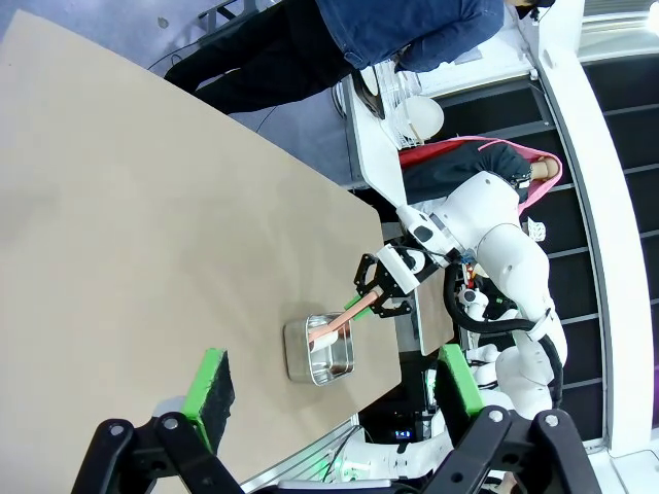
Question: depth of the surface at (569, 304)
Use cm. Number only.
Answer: 401

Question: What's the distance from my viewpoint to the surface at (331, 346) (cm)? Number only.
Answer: 77

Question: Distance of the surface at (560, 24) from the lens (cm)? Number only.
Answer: 331

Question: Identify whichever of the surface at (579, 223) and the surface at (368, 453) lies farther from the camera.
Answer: surface at (579, 223)

